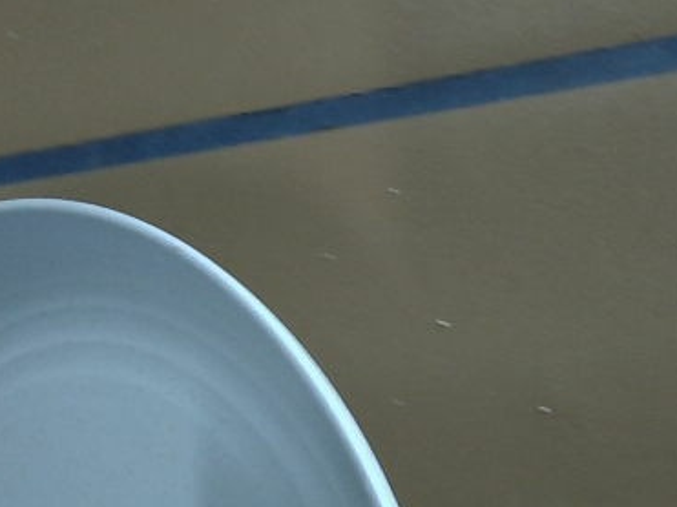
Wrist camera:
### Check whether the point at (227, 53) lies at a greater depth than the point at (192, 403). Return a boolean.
true

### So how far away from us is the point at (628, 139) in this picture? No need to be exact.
The distance from the camera to the point at (628, 139) is 23 cm.

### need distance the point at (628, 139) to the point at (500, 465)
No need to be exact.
The straight-line distance between the point at (628, 139) and the point at (500, 465) is 9 cm.

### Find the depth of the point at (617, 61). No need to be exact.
Along the camera's viewing axis, the point at (617, 61) is 23 cm out.

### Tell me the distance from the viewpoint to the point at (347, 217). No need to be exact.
In camera coordinates, the point at (347, 217) has a depth of 25 cm.

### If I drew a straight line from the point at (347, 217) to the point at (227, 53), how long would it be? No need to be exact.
A straight line from the point at (347, 217) to the point at (227, 53) would be 7 cm long.

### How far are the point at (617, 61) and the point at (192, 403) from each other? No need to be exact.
The distance of the point at (617, 61) from the point at (192, 403) is about 15 cm.

